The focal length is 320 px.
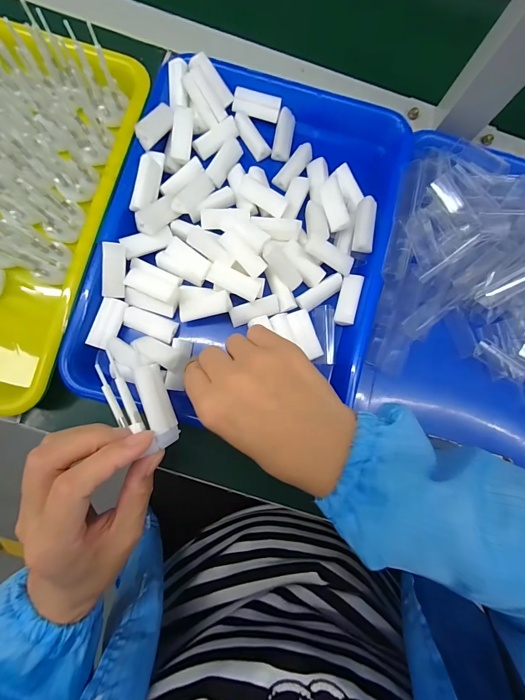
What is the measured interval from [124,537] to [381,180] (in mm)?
363

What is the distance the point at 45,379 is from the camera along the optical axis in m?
0.26

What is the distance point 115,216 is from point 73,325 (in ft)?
0.33

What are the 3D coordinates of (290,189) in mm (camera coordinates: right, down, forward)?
(27, -154, 307)

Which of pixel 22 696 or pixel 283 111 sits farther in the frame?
pixel 283 111

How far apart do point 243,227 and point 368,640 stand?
35.2 centimetres

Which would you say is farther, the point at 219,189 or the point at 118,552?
the point at 219,189

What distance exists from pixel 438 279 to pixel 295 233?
0.13 meters

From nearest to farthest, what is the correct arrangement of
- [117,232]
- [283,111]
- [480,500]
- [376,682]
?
[480,500]
[376,682]
[117,232]
[283,111]

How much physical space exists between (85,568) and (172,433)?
0.09m

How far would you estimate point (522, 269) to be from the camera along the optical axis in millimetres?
275

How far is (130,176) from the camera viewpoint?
28.6 centimetres

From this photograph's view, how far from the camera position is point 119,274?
0.28m

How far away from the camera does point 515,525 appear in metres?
0.17

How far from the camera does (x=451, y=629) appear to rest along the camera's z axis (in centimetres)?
23.5

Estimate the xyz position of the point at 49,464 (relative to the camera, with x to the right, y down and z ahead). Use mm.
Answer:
(-118, 63, 177)

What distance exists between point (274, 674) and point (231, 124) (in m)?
0.44

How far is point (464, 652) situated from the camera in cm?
22.6

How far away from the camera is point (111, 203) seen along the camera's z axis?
28.2cm

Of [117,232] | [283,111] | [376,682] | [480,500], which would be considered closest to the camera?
[480,500]

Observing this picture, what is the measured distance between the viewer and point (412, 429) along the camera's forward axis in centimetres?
18.6

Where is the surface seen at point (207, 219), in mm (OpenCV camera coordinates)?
(-50, -119, 294)
